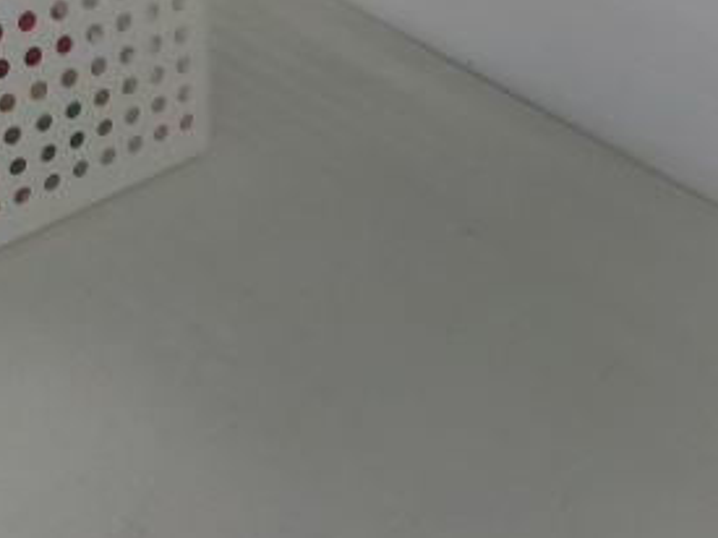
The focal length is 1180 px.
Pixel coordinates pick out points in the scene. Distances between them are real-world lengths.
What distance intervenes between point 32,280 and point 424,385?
0.609 ft

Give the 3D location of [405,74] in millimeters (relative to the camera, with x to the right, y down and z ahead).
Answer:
(29, -117, 718)

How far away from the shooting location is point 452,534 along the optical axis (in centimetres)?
44.1

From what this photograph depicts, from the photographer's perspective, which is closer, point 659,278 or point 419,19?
point 659,278

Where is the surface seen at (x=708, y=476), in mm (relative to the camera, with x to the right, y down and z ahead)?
(141, 84, 463)

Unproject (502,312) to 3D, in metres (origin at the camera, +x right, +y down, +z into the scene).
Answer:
(0.066, 0.020, 0.541)

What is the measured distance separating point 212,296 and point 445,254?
113 millimetres

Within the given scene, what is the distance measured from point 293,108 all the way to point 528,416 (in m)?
0.269

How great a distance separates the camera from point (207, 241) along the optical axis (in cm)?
57.9

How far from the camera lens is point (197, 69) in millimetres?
591

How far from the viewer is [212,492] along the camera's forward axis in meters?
0.458

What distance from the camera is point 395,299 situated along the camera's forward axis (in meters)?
0.548

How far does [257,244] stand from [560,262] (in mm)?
147

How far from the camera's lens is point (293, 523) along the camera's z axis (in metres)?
0.445

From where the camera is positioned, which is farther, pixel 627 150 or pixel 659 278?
pixel 627 150

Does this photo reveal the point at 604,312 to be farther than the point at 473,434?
Yes

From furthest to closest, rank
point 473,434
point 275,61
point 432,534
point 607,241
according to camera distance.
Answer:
point 275,61 > point 607,241 > point 473,434 > point 432,534

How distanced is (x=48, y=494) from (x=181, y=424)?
58 millimetres

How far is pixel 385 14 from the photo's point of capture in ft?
2.520

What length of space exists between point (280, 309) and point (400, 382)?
0.071 m

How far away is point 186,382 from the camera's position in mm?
504

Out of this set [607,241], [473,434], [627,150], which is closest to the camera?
[473,434]

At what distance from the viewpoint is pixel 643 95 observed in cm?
62.6
